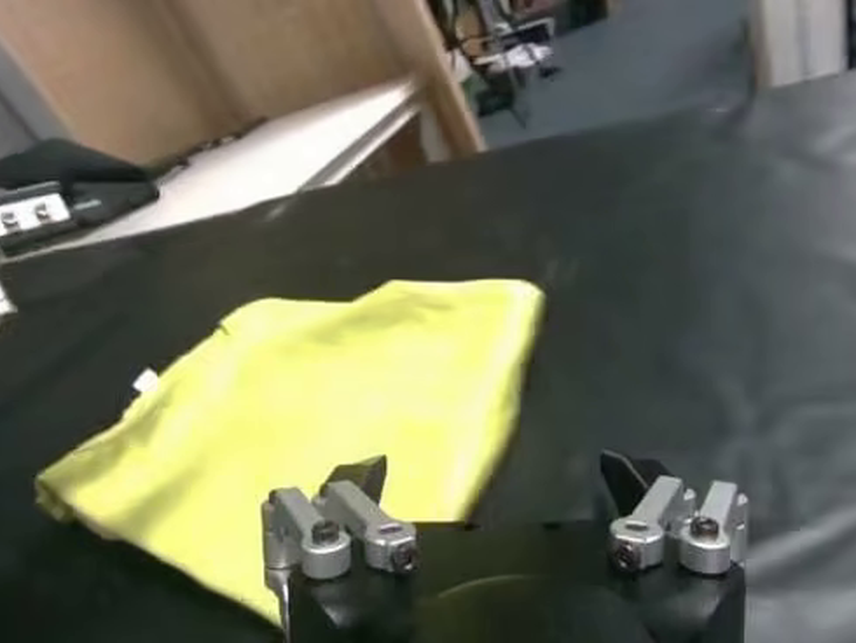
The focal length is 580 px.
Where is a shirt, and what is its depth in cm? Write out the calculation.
Location: (345, 394)
Endpoints: (103, 535), (540, 320)
Span in pixels = sqrt((540 - 103)**2 + (535 - 320)**2) = 487 px
Actual span ~ 26.9 cm
Distance = focal length * actual span / span in pixels = 580 * 26.9 / 487 = 32.0 cm
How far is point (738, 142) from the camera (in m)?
0.421
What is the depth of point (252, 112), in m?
1.718
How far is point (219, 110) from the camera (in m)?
2.115
